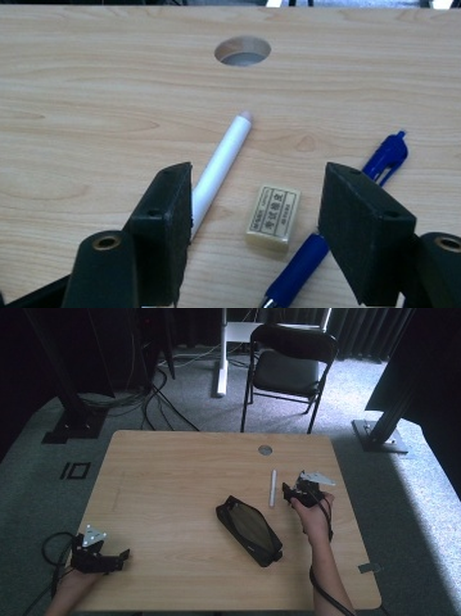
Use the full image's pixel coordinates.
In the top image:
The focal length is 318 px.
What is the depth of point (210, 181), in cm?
18.0
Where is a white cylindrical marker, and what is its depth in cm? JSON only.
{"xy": [221, 167], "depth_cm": 18.7}
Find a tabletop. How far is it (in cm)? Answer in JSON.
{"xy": [242, 50], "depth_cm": 29.7}
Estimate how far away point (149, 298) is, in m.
0.08
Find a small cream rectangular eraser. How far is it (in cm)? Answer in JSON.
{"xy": [271, 219], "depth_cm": 15.9}
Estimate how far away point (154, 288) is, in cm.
7.8
